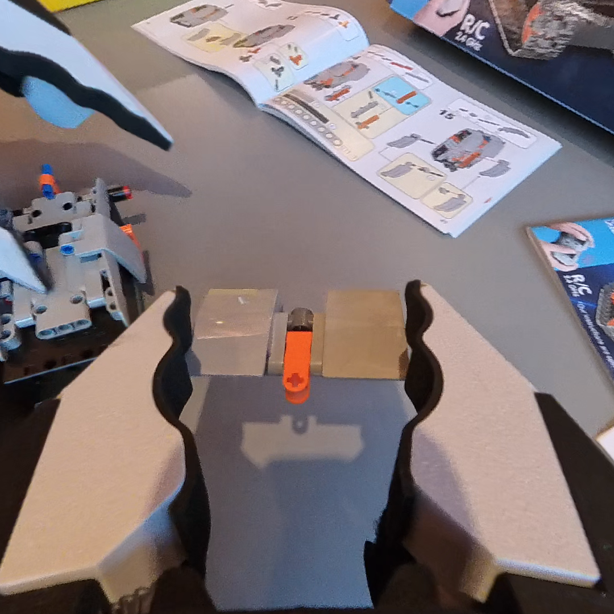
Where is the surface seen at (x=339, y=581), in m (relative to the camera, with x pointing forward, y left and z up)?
(0.179, -0.013, -0.111)

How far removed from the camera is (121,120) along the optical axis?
0.245 m

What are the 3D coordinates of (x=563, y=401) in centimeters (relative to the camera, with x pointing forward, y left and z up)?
(22.1, -12.5, -4.6)

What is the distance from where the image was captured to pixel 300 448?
8.29 inches

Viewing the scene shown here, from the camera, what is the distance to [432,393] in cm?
9.1

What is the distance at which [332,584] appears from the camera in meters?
0.179

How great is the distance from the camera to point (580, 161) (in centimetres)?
32.0

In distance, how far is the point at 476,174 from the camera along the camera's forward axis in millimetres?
311

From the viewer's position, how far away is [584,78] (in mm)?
306

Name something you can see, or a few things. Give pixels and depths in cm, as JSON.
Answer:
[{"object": "orange pin", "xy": [295, 343], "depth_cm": 13.6}, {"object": "open instruction booklet", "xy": [349, 101], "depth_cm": 35.2}, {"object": "assembly", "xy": [71, 284], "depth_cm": 21.7}]

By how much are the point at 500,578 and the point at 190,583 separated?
0.135ft

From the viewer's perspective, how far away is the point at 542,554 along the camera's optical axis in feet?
0.203
